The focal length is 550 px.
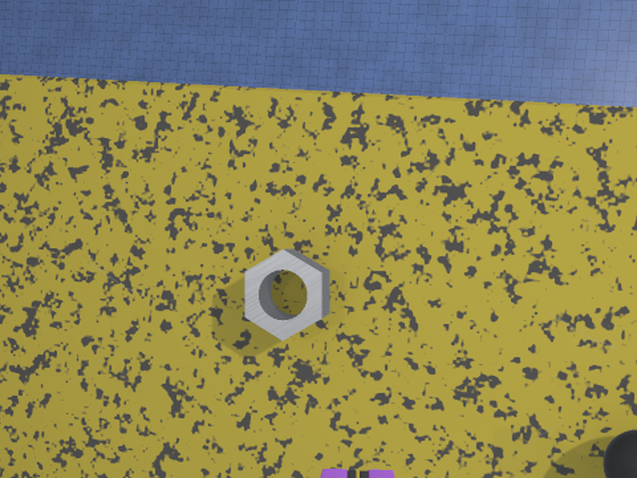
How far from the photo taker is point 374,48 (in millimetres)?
1196

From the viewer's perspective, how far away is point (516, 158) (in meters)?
0.27

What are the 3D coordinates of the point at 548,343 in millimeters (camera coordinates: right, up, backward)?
(112, -51, -263)

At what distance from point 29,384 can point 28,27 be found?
131.6 centimetres

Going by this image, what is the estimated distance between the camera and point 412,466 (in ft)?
0.91

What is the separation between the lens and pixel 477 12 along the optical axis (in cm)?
114.9

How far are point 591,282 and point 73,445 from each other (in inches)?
11.35

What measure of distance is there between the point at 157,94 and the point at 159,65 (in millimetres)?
1081

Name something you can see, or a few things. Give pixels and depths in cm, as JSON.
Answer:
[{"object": "nut", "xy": [263, 298], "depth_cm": 28.0}]

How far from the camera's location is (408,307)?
0.28m

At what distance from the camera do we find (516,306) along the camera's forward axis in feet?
0.87

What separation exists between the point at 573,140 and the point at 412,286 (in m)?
0.11

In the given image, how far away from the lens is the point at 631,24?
1082 mm

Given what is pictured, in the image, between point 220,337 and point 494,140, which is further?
point 220,337

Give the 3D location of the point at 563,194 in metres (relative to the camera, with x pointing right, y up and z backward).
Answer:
(0.119, 0.022, -0.262)

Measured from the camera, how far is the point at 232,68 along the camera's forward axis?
126.5 cm
